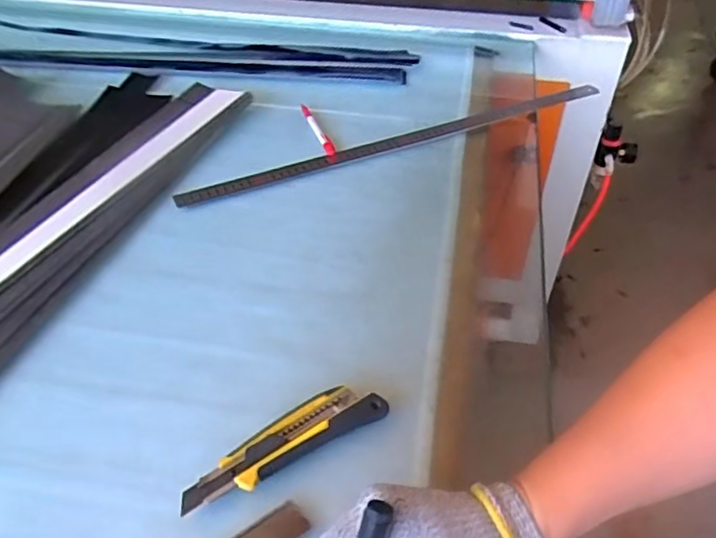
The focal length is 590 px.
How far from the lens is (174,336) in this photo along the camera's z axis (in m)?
0.559

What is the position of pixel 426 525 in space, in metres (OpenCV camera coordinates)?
(0.035, 0.131, 0.297)

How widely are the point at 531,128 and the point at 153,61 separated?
2.249 ft

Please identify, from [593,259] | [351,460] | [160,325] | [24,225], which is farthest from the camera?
[593,259]

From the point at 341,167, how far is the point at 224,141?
152mm

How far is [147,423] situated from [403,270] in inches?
11.24

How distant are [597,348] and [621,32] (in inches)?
33.79

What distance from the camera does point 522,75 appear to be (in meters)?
1.052

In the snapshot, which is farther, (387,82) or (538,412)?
(538,412)

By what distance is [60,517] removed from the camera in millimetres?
440

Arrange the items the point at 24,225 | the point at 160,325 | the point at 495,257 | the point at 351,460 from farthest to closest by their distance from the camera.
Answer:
the point at 495,257, the point at 24,225, the point at 160,325, the point at 351,460

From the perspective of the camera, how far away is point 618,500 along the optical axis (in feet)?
1.034

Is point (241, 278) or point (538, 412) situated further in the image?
point (538, 412)

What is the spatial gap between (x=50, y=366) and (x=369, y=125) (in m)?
0.613

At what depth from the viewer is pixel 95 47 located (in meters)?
1.051

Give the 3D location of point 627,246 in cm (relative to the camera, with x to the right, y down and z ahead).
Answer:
(81.1, -6.9, 176.8)

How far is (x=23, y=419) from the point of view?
1.635 ft

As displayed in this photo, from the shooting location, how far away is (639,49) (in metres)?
1.062

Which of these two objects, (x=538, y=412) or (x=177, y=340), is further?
(x=538, y=412)

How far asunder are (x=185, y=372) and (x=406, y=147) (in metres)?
0.420

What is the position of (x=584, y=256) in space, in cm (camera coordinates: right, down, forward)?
(67.2, -3.7, 174.4)

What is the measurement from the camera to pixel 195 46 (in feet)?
3.423

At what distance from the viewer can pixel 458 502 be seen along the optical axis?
0.312 metres
